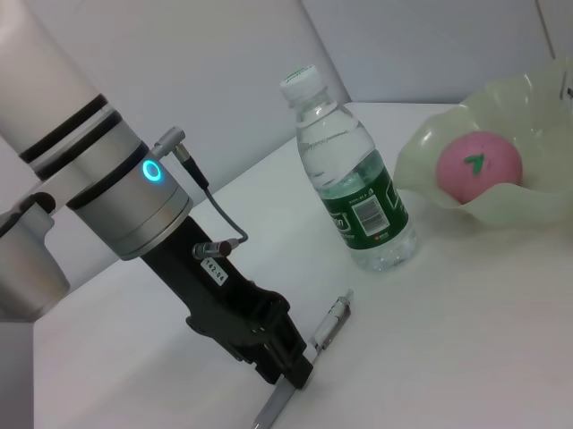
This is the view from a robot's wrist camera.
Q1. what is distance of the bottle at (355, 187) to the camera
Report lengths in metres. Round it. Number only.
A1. 0.42

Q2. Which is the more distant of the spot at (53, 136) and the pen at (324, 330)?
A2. pen at (324, 330)

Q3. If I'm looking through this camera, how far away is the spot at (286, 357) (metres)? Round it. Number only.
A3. 0.36

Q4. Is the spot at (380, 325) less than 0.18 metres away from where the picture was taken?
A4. No.

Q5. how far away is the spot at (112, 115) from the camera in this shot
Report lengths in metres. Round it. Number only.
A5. 0.30

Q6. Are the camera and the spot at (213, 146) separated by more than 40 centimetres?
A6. Yes.

